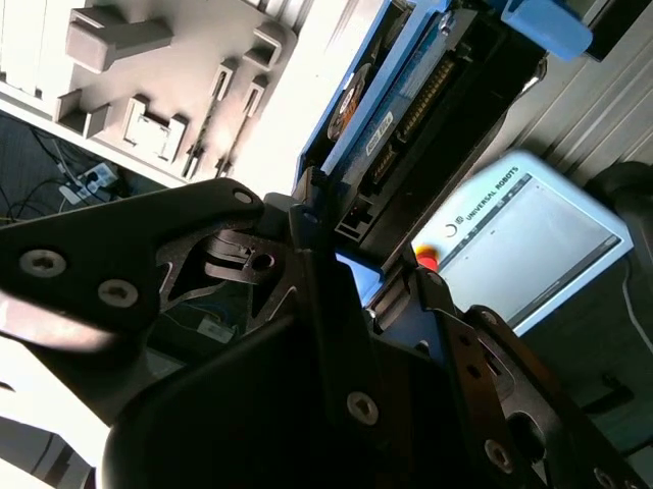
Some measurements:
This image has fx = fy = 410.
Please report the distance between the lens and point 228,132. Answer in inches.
18.5
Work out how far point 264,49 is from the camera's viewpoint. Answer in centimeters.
40.7
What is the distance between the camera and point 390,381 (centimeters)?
8.5
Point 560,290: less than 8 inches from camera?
no
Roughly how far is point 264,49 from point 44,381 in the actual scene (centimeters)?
40.8
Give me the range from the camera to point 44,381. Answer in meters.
0.063
